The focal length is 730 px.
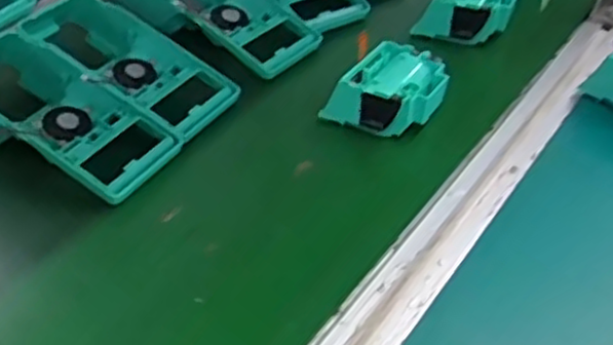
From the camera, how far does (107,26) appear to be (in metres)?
0.627

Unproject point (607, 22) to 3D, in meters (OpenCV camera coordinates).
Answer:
(0.274, -0.137, 0.692)

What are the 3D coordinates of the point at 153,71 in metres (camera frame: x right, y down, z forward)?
(-0.125, -0.082, 0.589)

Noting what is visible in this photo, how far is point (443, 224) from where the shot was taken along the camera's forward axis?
471mm

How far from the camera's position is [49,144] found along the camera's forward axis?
50.0 cm

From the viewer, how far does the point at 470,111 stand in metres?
0.703

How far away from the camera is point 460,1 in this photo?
25.45 inches

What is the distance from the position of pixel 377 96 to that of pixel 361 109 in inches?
0.77

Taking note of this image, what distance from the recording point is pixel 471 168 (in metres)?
0.515

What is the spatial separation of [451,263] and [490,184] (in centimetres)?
8.0

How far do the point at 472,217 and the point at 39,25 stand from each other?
411 mm

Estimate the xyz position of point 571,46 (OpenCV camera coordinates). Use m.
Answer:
(0.230, -0.109, 0.658)

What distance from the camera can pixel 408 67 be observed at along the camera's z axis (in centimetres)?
55.9

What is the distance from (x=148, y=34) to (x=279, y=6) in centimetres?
13.0

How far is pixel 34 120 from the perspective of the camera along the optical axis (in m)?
0.515

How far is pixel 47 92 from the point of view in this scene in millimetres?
576

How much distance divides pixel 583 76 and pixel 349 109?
0.690ft

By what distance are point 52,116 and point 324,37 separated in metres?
0.267
